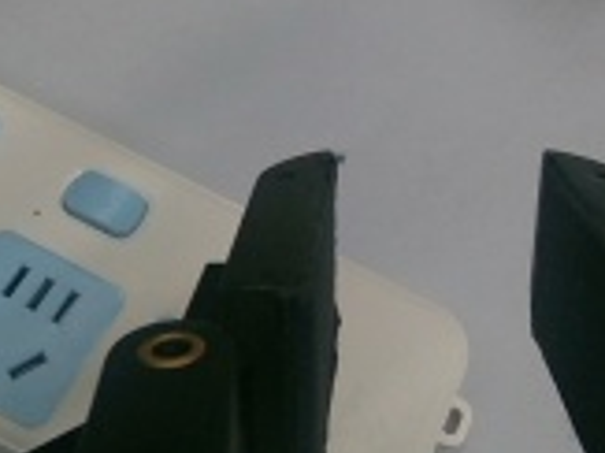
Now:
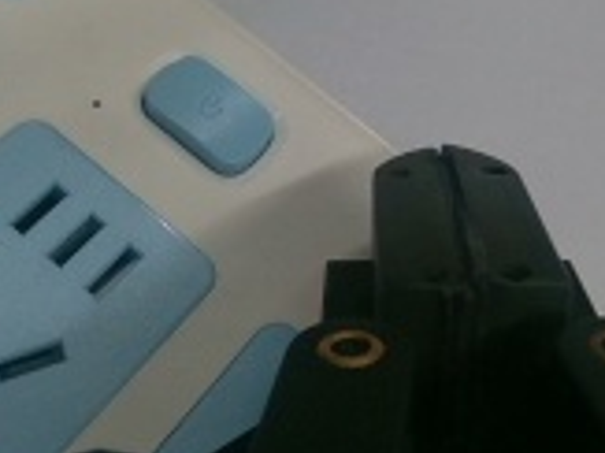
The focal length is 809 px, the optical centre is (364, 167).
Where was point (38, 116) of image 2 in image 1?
[4, 228]
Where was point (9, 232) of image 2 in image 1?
[1, 297]
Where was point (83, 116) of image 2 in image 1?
[30, 222]
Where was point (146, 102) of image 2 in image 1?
[66, 205]
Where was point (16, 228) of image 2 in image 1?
[5, 294]
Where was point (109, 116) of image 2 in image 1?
[46, 218]
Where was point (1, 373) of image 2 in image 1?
[13, 375]
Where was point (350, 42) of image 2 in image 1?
[205, 125]
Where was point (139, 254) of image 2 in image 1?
[78, 294]
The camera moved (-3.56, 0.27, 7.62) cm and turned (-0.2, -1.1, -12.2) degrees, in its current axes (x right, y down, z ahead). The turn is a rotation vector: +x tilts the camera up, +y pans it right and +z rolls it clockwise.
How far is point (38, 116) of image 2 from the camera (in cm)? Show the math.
Match in image 1: (4, 228)
Lens distortion: small
Corrected for the turn = (4, 228) rotated by (0.2, 1.1, 12.2) degrees = (18, 150)
Shift in y = 150 - 116 = 34 px
Pixels from centre = 150 - 167 = -17 px
Depth = (focal length * move down - pixels from centre * move ahead) / shift = (809 * 0.27 - (-17) * 7.62) / 34 = (218.43 - (-129.54)) / 34 = 347.97 / 34 = 10.2 cm
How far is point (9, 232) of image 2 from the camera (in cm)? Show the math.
Match in image 1: (1, 297)
Lens distortion: small
Corrected for the turn = (1, 297) rotated by (0.2, 1.1, 12.2) degrees = (1, 216)
Shift in y = 216 - 232 = -16 px
Pixels from centre = 216 - 167 = 49 px
Depth = (focal length * move down - pixels from centre * move ahead) / shift = (809 * 0.27 - 49 * 7.62) / (-16) = (218.43 - 373.38) / (-16) = -154.95 / (-16) = 9.7 cm
